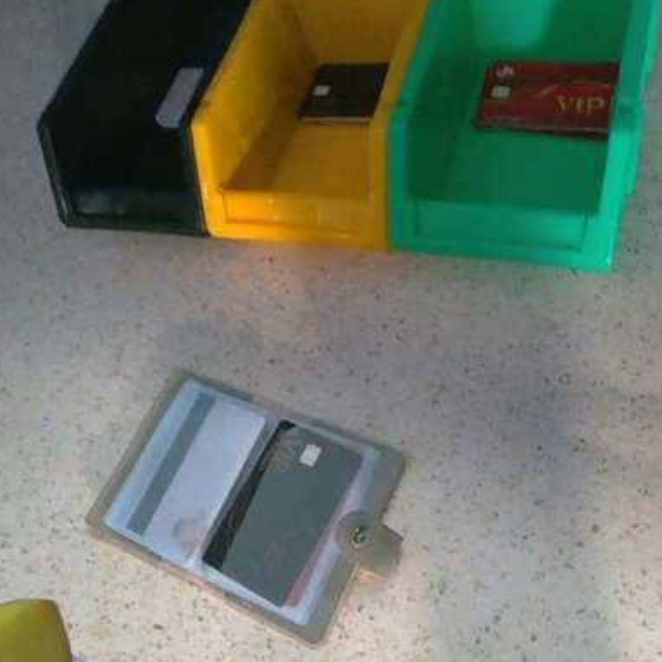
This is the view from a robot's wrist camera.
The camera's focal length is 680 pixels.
**Question:** The green bin at (500, 221) would linger in the frame longest under a pan in which direction, left or right?
**Answer:** Right.

**Question:** After a quarter turn to the left, which edge would the green bin at (500, 221) be closer to, the top or bottom?
**Answer:** Top.

**Question:** If the image were rotated by 180 degrees, would the dark grey card at (288, 511) lie to the left or right of the glossy red card at (547, 97)?
**Answer:** Right.

